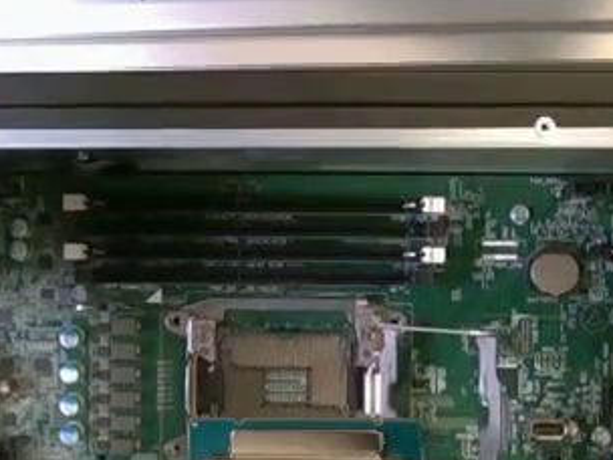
Which is more close to camera, point (51, 97) or point (595, 11)? Return JSON.
Answer: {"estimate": "point (51, 97)"}
Where along the depth axis is point (466, 307), counting from the camera? Use inches. Return JSON.
Answer: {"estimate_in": 13.5}
please estimate depth for point (589, 91)
Use inches. Return JSON.
Answer: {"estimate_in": 7.6}
hey which is further back, point (273, 77) or point (105, 350)
Return JSON.
Answer: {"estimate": "point (105, 350)"}
How far from the camera would you say point (174, 311) is? Use inches. Return JSON.
Answer: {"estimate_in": 13.3}
